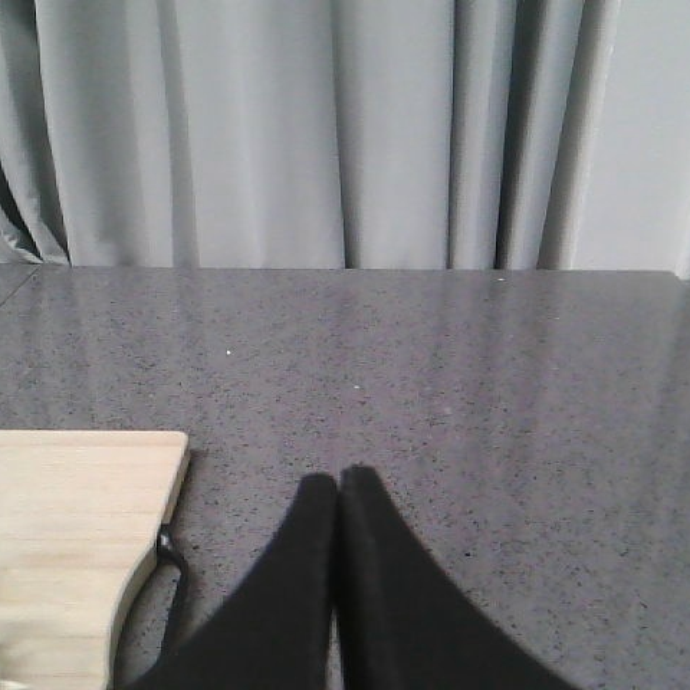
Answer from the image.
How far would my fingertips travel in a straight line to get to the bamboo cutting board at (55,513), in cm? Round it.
32 cm
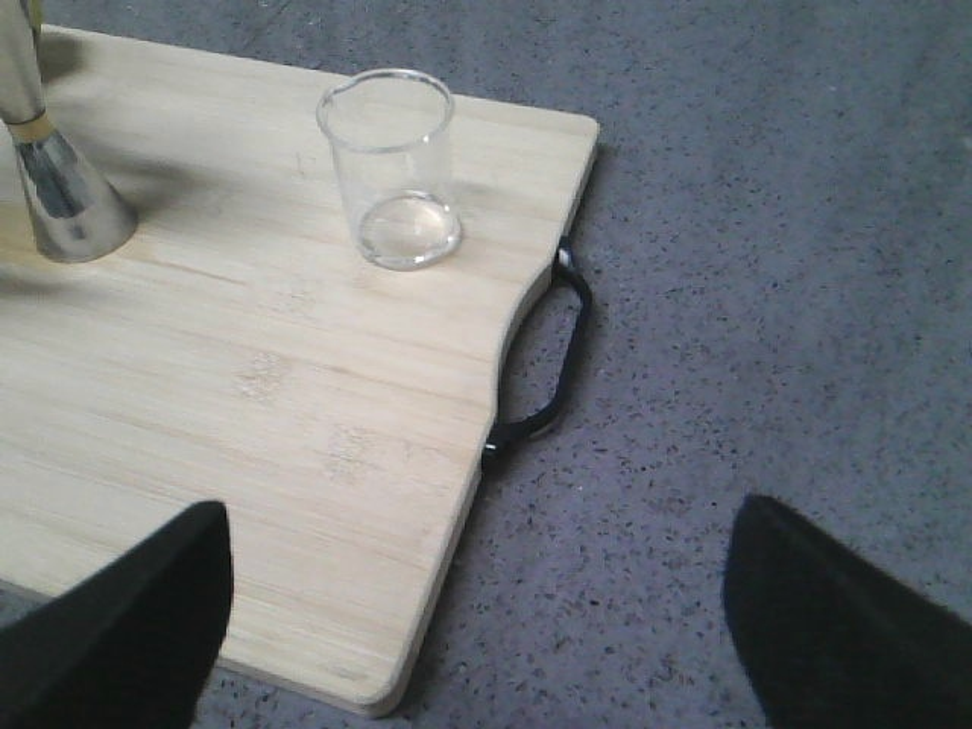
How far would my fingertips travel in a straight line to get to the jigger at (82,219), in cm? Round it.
25 cm
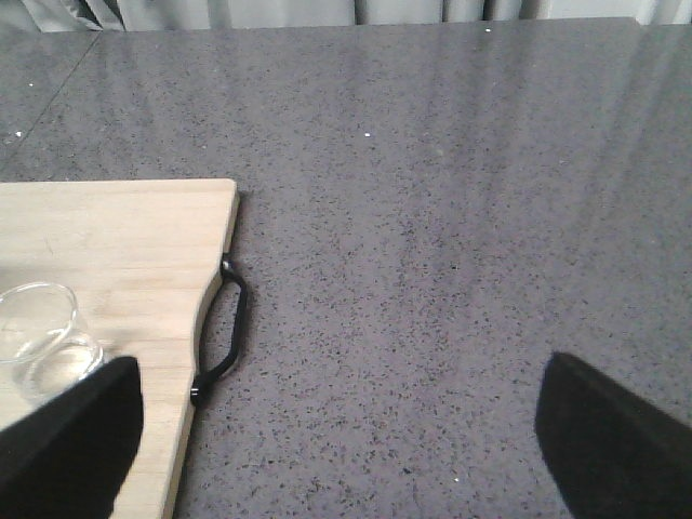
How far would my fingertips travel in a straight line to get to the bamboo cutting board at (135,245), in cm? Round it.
30 cm
